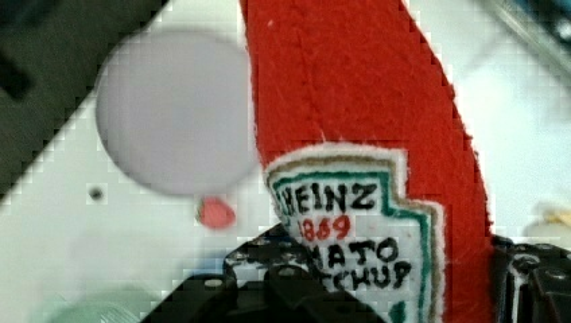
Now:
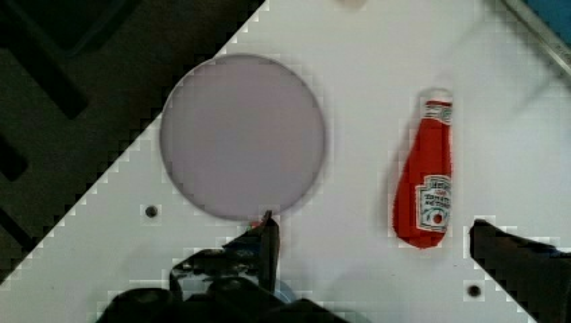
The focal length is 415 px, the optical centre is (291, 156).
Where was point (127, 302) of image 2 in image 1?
on the gripper
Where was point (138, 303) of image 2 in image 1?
on the gripper
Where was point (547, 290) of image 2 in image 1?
on the gripper
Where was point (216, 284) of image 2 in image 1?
on the gripper
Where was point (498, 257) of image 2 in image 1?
on the gripper
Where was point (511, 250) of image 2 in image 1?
on the gripper
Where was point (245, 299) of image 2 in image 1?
on the gripper
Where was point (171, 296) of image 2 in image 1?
on the gripper
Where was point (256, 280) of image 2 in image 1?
on the gripper
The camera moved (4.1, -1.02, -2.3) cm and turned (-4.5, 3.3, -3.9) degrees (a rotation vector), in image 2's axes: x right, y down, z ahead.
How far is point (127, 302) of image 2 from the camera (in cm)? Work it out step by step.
Same point in image 1: it moves with the camera, so can't triangulate
Estimated depth ~ 9.6 cm
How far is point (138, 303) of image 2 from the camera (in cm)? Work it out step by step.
Same point in image 1: it moves with the camera, so can't triangulate
Estimated depth ~ 9.5 cm
